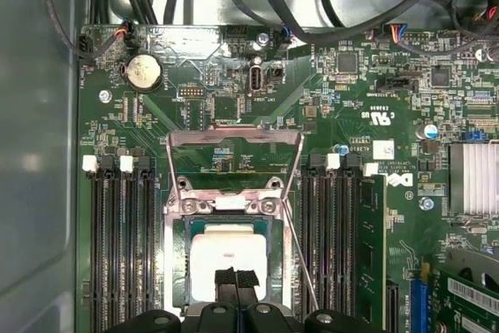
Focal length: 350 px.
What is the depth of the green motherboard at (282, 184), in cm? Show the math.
Real size: about 23.2 cm
Edge pixels: (78, 182), (461, 187)
Size in pixels = sqrt((461 - 78)^2 + (187 - 182)^2) = 383 px
Distance from the camera = focal length * real size / size in pixels = 350 * 23.2 / 383 = 21.2 cm
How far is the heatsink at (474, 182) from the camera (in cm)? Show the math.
Real size: about 4.2 cm
Edge pixels: (474, 143), (474, 214)
Size in pixels = 214 - 143 = 71 px
Distance from the camera = focal length * real size / size in pixels = 350 * 4.2 / 71 = 20.7 cm
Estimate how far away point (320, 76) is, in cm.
21.6
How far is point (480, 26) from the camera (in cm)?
21.0
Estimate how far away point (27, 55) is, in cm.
16.0
